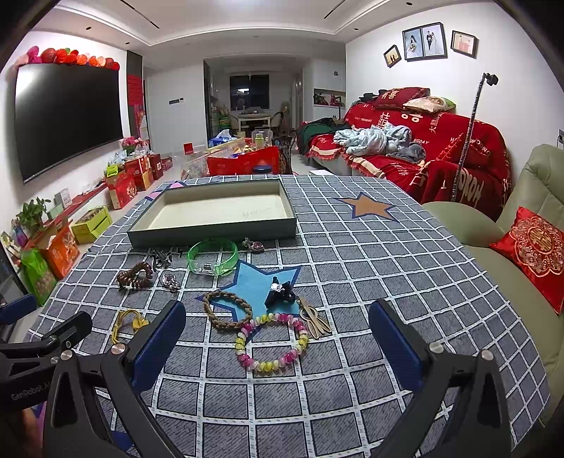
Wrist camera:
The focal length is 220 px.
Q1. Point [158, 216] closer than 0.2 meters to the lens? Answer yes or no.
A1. no

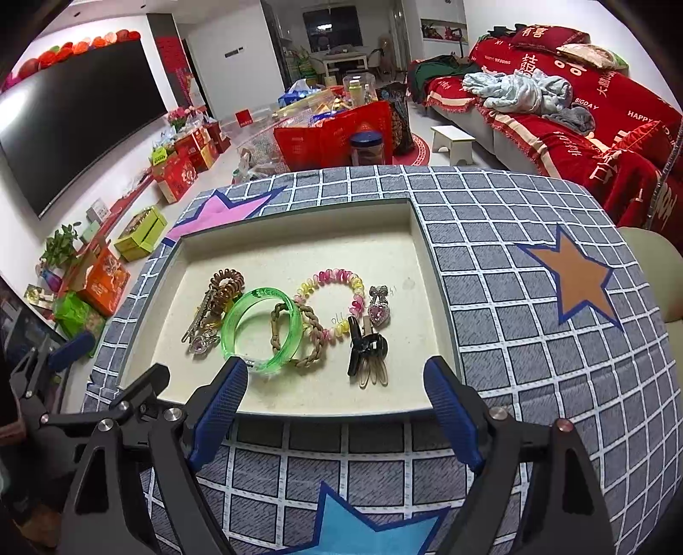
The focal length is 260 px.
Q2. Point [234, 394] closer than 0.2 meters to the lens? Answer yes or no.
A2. yes

